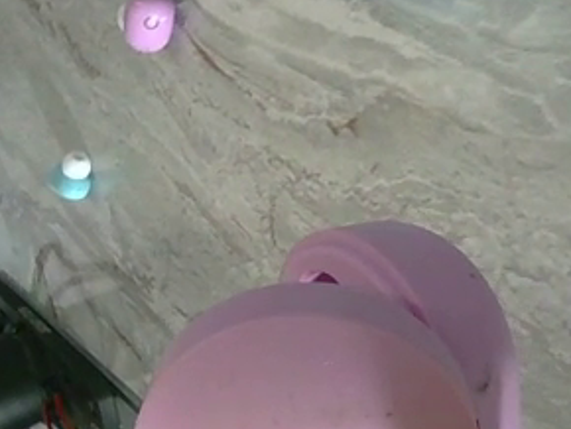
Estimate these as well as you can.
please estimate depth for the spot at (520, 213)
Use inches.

about 6.1 inches

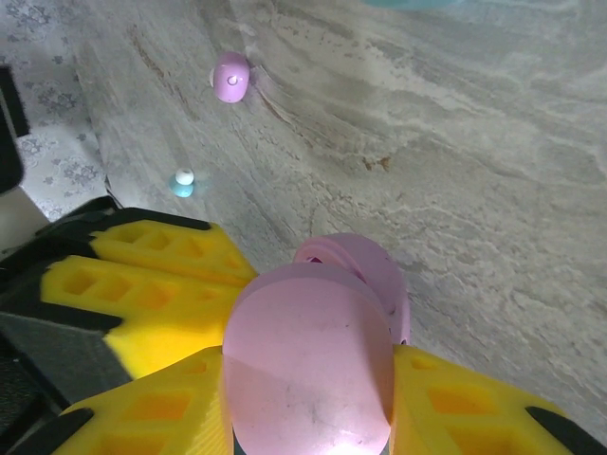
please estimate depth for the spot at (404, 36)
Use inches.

about 3.8 inches

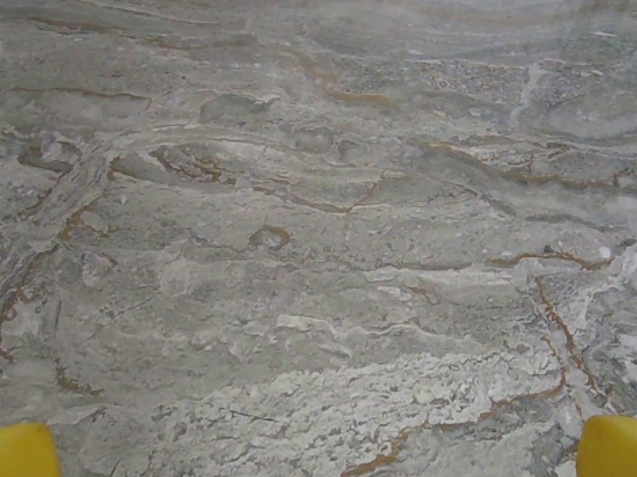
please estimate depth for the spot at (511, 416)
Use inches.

about 6.2 inches

